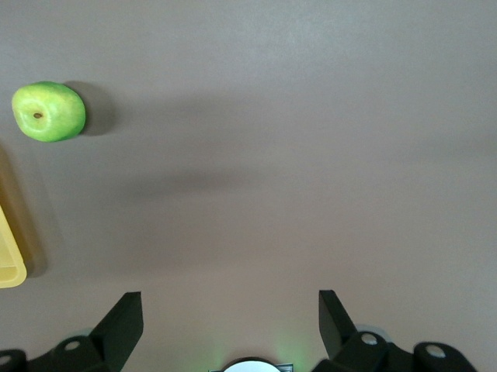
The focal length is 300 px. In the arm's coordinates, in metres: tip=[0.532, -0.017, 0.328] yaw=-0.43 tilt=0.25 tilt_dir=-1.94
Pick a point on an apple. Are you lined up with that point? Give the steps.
Apple: at (47, 108)
Going straight down, the gripper lands at: (237, 149)
Error right in the picture ≈ -0.236 m
Error up in the picture ≈ 0.076 m
Picture right, in the arm's axes = (cos(yaw), sin(yaw)) = (cos(-0.43), sin(-0.43)) = (0.909, -0.417)
Picture up, in the arm's axes = (-sin(yaw), cos(yaw)) = (0.417, 0.909)
Move = error right × picture right + error up × picture up = -0.236 × (0.909, -0.417) + 0.076 × (0.417, 0.909) = (-0.183, 0.167) m
New position = tip + move = (0.532, -0.017) + (-0.183, 0.167) = (0.349, 0.150) m
Length of the move = √((-0.183)² + 0.167²) = 0.248 m
Lined up (within 0.02 m)? 0.248 ≥ 0.02, so no
